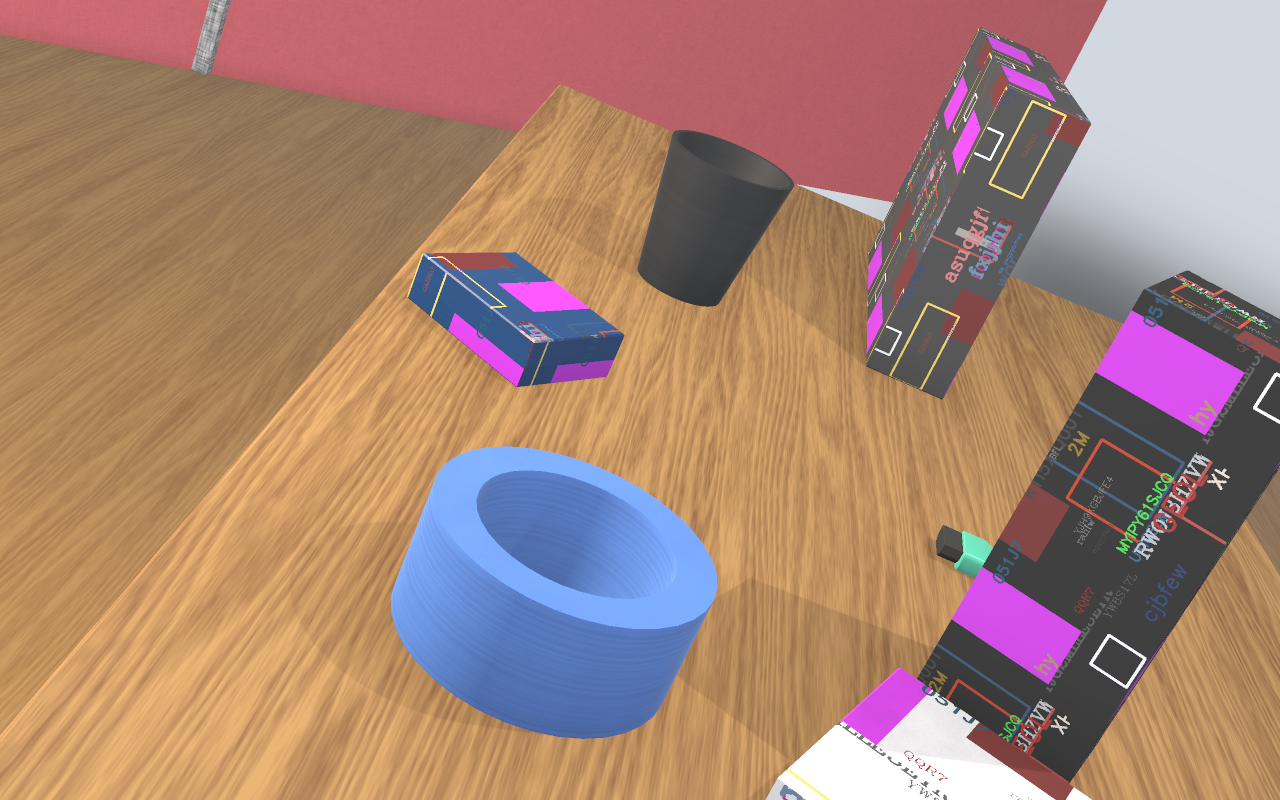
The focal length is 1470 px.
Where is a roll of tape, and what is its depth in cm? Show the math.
Position in the image: (537, 623)
Edge pixels: (415, 532), (685, 655)
Size in the image = √((685 - 415)² + (655 - 532)²) = 297 px
True size ≈ 10.2 cm
Distance = focal length × true size / size in the image = 1470 × 10.2 / 297 = 50.5 cm
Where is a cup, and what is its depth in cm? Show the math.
Position in the image: (708, 216)
Edge pixels: (655, 199), (756, 243)
Size in the image = √((756 - 655)² + (243 - 199)²) = 110 px
True size ≈ 6.8 cm
Distance = focal length × true size / size in the image = 1470 × 6.8 / 110 = 90.9 cm
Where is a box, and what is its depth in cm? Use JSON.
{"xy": [967, 210], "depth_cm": 89.8}
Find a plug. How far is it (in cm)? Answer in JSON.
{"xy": [962, 550], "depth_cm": 72.8}
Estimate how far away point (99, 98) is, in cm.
342.2
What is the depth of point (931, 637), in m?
0.659
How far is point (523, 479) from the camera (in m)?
0.548
